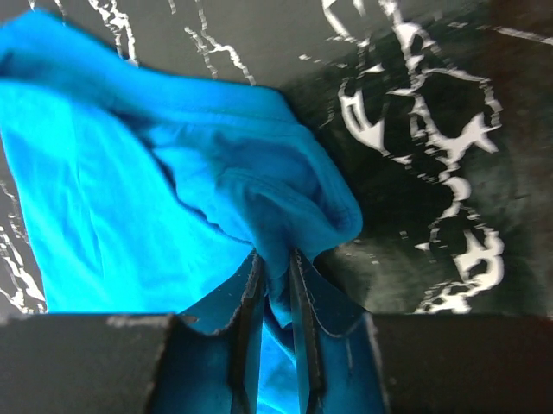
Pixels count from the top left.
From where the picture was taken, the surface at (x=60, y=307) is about 0.243 m away.
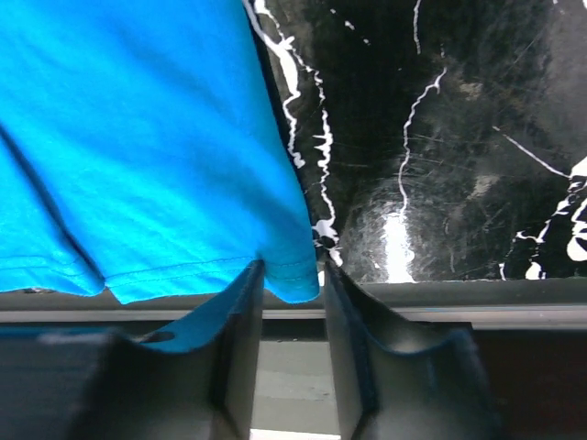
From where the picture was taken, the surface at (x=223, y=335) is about 0.075 m away.
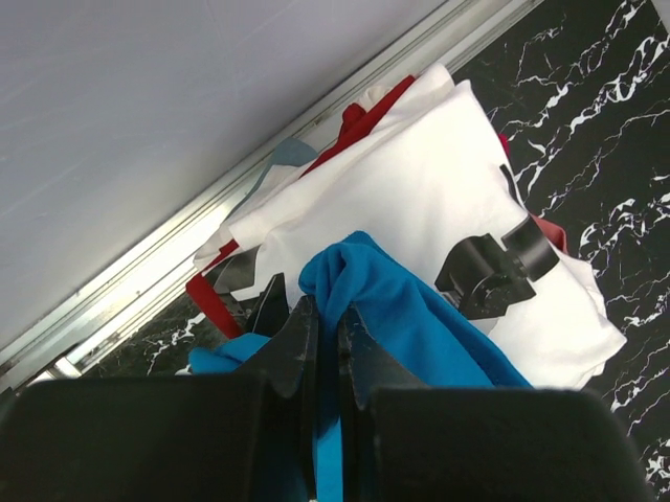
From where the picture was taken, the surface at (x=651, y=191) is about 0.429 m away.
